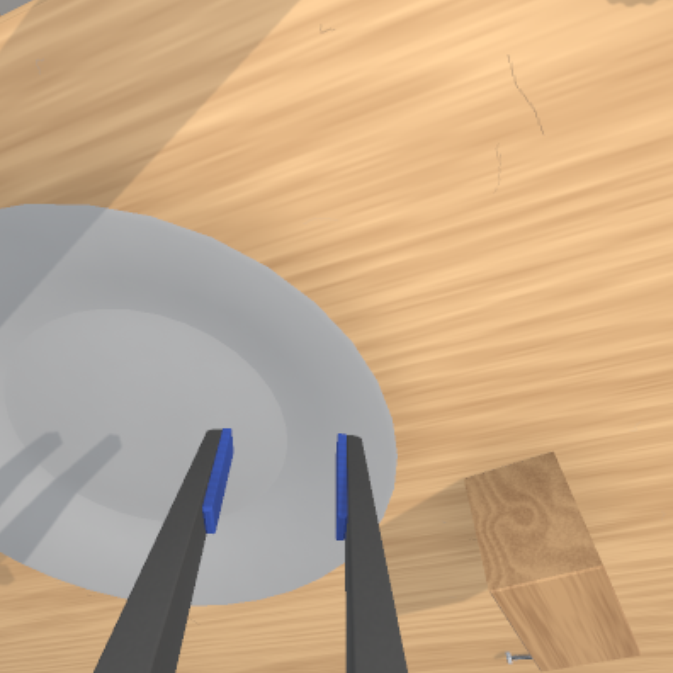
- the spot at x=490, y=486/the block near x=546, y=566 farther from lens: the spot at x=490, y=486
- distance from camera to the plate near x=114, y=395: 0.242 m
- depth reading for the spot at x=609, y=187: 0.188 m
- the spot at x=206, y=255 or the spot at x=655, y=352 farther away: the spot at x=655, y=352
